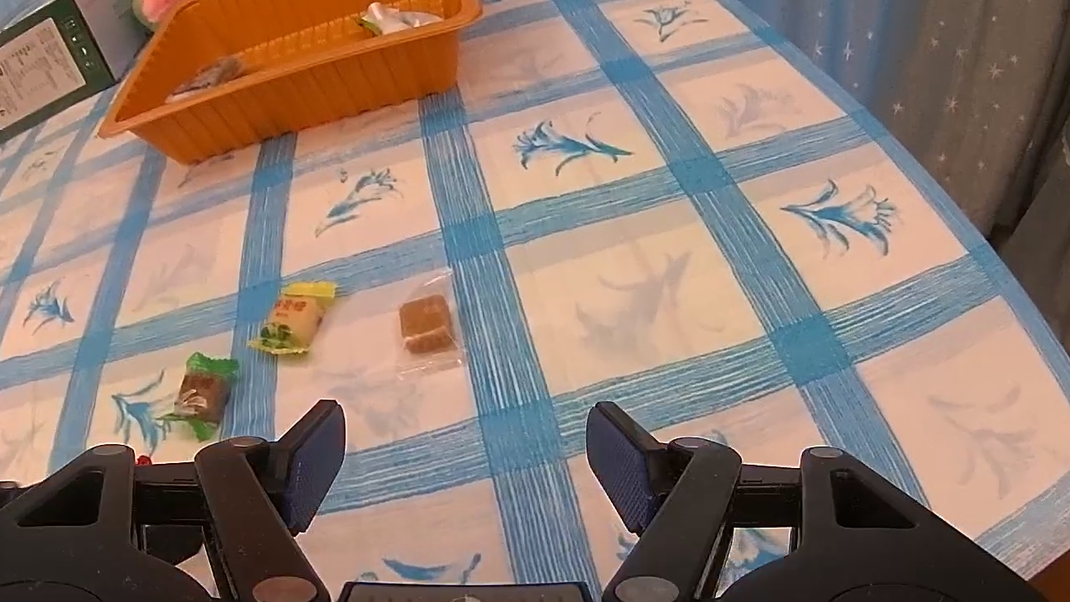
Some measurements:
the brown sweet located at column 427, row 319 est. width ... 21 mm
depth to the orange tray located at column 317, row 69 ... 359 mm
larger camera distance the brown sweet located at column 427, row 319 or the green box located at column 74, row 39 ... the green box
